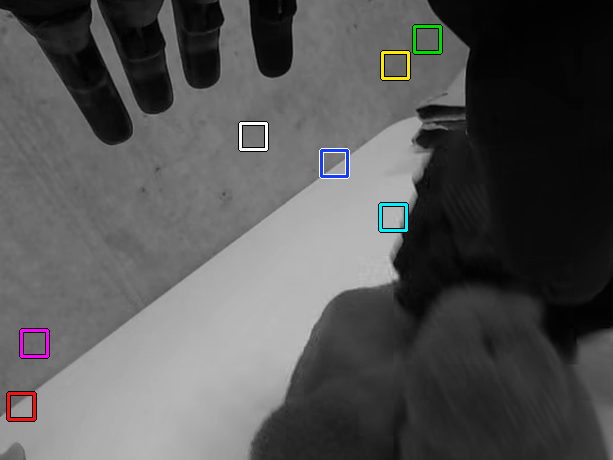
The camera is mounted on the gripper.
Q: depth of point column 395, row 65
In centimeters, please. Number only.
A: 97.4
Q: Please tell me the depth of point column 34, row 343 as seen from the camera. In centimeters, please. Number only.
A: 58.0
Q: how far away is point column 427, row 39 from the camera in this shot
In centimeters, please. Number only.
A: 103.5
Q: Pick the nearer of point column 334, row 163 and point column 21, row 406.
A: point column 21, row 406
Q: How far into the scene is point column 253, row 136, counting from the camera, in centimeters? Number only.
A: 77.3
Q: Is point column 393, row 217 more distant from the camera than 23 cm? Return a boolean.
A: true
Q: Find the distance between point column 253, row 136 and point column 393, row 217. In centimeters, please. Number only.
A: 33.8
